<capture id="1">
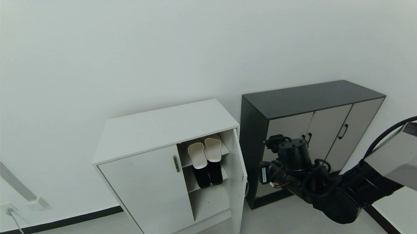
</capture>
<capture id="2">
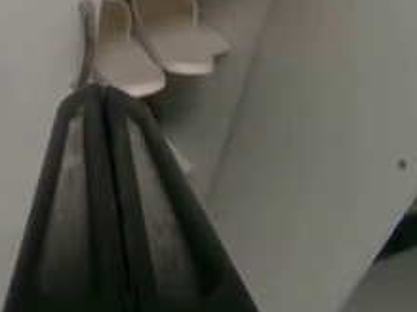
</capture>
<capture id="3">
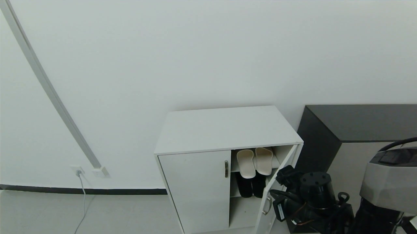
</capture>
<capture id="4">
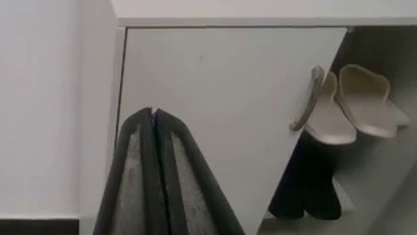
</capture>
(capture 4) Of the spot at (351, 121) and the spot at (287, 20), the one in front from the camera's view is the spot at (287, 20).
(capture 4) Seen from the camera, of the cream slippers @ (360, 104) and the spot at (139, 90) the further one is the cream slippers @ (360, 104).
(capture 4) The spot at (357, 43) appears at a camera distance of 739 mm.
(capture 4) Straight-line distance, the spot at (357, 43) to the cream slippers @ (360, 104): 148 mm.
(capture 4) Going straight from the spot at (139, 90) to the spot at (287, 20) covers 136 mm.
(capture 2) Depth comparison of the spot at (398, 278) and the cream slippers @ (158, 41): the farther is the spot at (398, 278).
